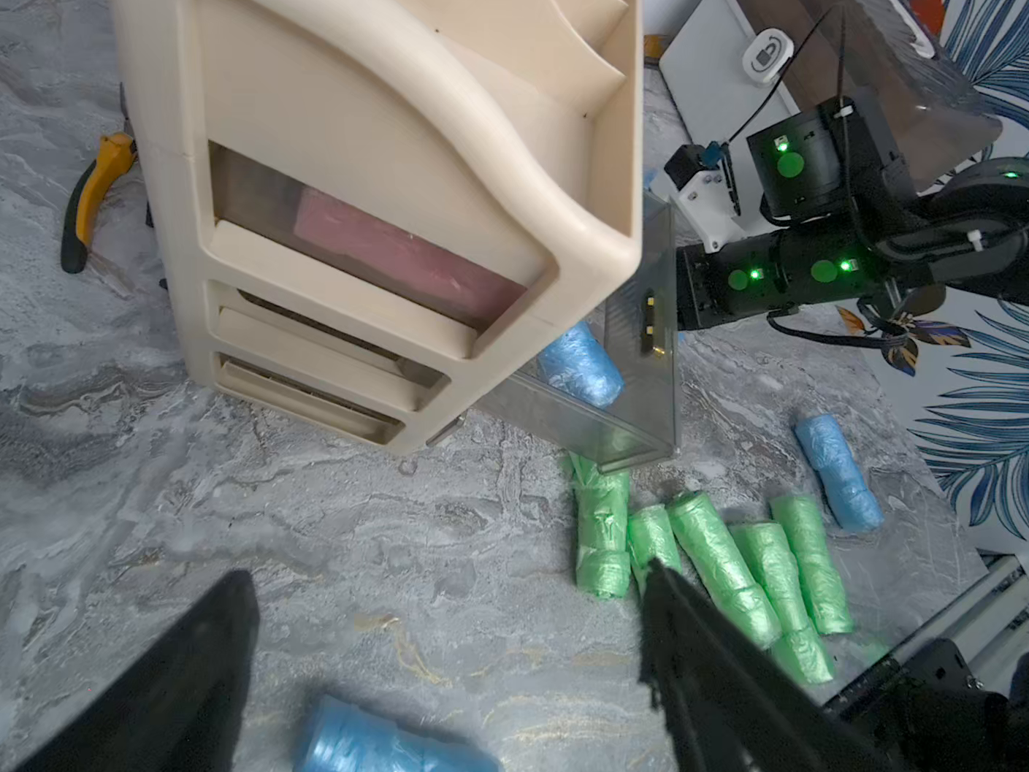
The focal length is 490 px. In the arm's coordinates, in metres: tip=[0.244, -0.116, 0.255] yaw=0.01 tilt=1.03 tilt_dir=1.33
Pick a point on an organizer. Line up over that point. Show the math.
Organizer: at (380, 69)
Going straight down, the gripper lands at: (300, 610)
Error right in the picture ≈ -0.030 m, after correcting for the viewing angle (in raw pixels, the point is right of the landing spot)
Error up in the picture ≈ 0.099 m
Picture right, in the arm's axes = (cos(yaw), sin(yaw)) = (cos(0.01), sin(0.01)) = (1.000, 0.010)
Picture up, in the arm's axes = (-sin(yaw), cos(yaw)) = (-0.010, 1.000)
Move = error right × picture right + error up × picture up = -0.030 × (1.000, 0.010) + 0.099 × (-0.010, 1.000) = (-0.031, 0.099) m
Target = tip + move = (0.244, -0.116) + (-0.031, 0.099) = (0.213, -0.017) m
Length of the move = √((-0.031)² + 0.099²) = 0.104 m
Already lined up (within 0.02 m)? 0.104 ≥ 0.02, so no
